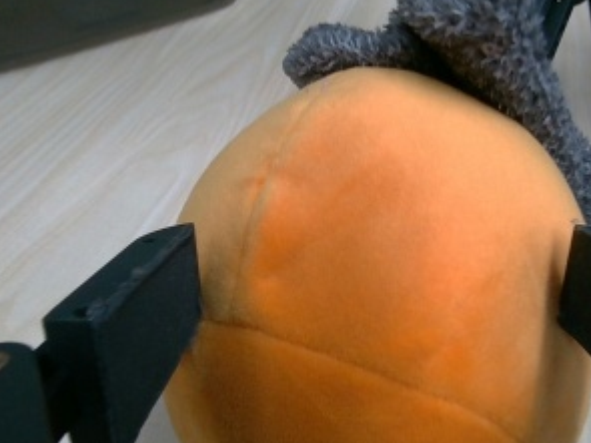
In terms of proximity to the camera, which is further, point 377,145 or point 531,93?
point 531,93

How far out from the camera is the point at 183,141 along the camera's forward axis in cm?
24.9

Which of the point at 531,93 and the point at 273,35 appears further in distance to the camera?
the point at 273,35

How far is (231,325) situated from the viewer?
94mm

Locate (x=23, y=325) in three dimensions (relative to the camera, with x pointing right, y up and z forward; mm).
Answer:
(-108, -41, 185)

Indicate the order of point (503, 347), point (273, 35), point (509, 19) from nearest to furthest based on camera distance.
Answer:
point (503, 347), point (509, 19), point (273, 35)

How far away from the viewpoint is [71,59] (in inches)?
11.57

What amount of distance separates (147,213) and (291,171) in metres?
0.14

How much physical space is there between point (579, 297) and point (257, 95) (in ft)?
0.74

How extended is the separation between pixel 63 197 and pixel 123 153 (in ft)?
0.12

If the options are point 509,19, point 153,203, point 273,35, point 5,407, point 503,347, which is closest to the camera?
point 5,407

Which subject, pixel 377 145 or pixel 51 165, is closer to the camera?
pixel 377 145

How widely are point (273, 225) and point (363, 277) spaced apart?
0.072 feet

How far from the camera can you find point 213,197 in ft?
0.36

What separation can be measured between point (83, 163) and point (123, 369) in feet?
0.65

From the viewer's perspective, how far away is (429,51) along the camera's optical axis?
127mm

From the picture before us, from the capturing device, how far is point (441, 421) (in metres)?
0.08

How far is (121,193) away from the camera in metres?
0.23

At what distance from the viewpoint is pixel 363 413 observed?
3.33 inches

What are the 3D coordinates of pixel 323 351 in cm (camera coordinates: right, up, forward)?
(0.6, -2.6, 8.7)

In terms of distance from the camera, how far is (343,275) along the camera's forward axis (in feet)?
0.29

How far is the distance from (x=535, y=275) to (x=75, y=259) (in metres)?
0.19

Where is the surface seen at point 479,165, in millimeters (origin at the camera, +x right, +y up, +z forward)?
(41, 13, 93)
